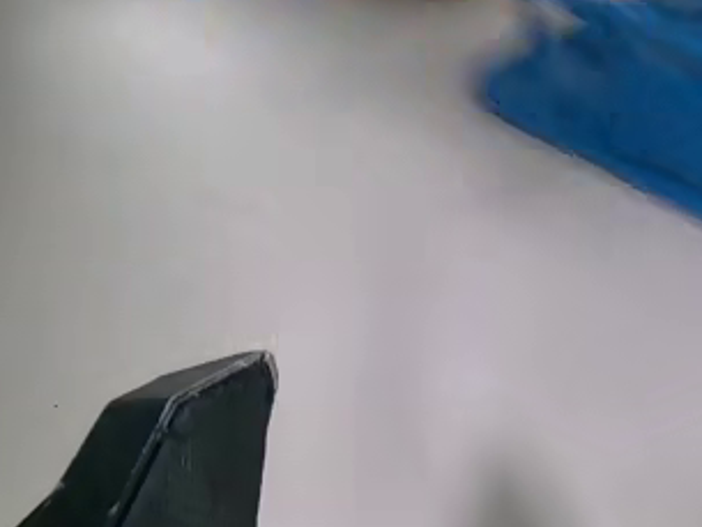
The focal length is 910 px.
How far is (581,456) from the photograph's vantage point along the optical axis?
6.75 inches

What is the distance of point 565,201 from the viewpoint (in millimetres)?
237

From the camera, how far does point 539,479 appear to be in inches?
6.64

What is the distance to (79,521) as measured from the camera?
67 millimetres

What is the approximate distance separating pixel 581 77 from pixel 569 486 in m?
0.114

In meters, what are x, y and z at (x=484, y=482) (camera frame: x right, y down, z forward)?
(0.026, 0.042, 0.170)

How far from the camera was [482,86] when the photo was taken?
0.271 meters

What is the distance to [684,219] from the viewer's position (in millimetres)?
226

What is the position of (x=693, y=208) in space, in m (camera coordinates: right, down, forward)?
(0.086, -0.014, 0.221)

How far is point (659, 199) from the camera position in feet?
0.752

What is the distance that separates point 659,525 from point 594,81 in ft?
0.392

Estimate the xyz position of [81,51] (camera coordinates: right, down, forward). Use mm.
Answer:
(-86, -68, 321)

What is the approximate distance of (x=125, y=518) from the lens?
67 mm

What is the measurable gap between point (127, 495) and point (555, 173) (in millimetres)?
196

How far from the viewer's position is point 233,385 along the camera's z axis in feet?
0.304
